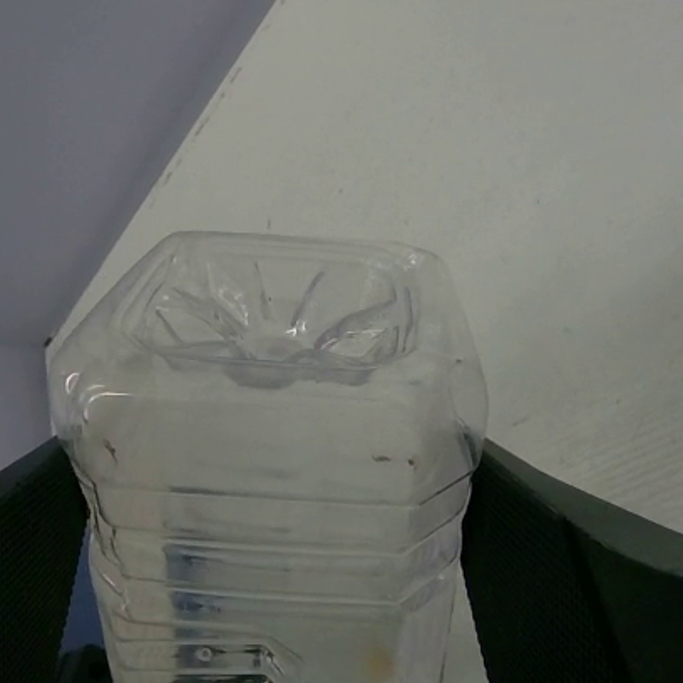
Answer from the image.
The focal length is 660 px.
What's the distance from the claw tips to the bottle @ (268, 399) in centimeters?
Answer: Looks like 3.2 centimeters.
